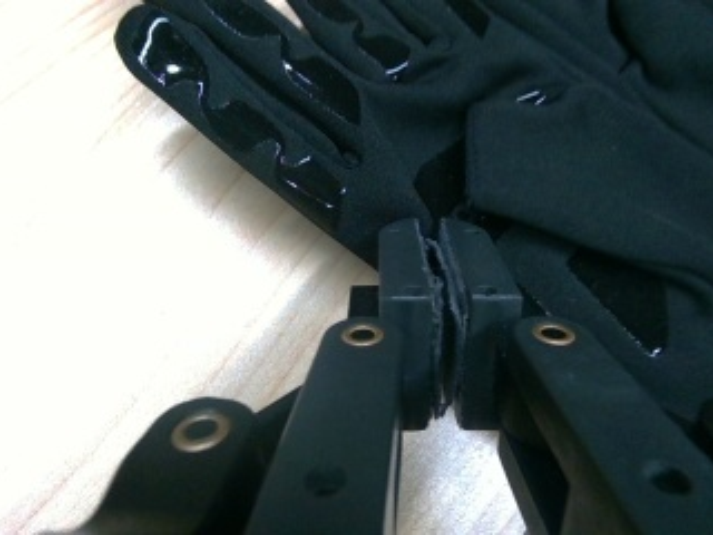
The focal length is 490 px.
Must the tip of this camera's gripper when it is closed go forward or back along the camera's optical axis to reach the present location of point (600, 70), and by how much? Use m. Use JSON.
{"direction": "forward", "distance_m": 0.030}

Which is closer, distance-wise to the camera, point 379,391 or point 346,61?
point 379,391

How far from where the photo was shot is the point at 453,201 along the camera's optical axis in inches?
4.54

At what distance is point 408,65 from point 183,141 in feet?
0.20

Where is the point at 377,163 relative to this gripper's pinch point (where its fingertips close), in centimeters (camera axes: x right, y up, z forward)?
(-1.4, 2.6, 0.1)

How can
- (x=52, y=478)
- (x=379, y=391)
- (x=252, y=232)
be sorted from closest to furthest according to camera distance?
(x=379, y=391) < (x=52, y=478) < (x=252, y=232)

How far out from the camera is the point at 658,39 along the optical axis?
5.58 inches

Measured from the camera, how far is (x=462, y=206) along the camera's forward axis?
114 mm

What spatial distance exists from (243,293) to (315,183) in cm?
3.0

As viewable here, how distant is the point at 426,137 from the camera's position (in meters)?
0.12

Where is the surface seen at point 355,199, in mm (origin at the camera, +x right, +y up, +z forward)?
(0, 15, 106)

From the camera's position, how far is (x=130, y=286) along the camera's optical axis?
0.11m

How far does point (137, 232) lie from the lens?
114mm

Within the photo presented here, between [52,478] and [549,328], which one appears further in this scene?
[52,478]

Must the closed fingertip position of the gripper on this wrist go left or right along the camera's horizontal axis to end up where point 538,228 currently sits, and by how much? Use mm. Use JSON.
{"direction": "right", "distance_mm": 23}

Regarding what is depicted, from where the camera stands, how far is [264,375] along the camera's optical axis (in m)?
0.11

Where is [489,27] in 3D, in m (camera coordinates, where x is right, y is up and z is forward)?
(0.038, 0.069, 0.135)

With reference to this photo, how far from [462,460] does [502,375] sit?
0.120 feet

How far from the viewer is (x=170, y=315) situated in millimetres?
109

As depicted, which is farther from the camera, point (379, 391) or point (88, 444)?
point (88, 444)

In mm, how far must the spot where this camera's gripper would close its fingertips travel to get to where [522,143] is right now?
41

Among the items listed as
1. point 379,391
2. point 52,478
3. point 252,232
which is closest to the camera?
point 379,391

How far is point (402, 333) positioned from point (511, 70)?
0.09m

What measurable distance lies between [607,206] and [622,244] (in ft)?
0.04

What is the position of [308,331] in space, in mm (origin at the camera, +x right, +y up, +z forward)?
(-11, -14, 111)

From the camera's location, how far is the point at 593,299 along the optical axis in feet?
0.34

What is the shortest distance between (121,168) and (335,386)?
0.09 metres
